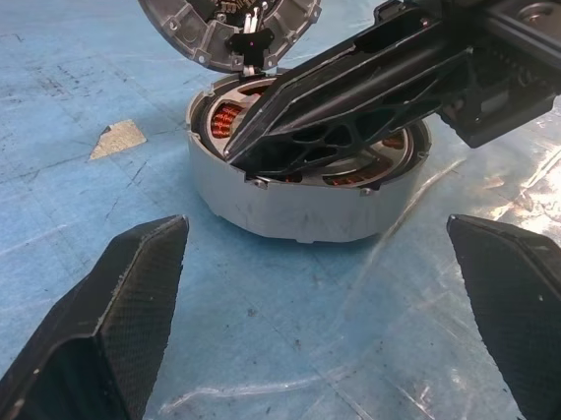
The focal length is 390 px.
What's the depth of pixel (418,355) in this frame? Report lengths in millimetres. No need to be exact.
117 mm
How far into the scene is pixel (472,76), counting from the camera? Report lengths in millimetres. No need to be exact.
106 mm
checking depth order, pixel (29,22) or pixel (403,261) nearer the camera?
pixel (403,261)
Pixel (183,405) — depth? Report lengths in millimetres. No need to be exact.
101 mm
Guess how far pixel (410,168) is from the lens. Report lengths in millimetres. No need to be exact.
133 mm
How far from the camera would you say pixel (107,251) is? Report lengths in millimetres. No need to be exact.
76 mm
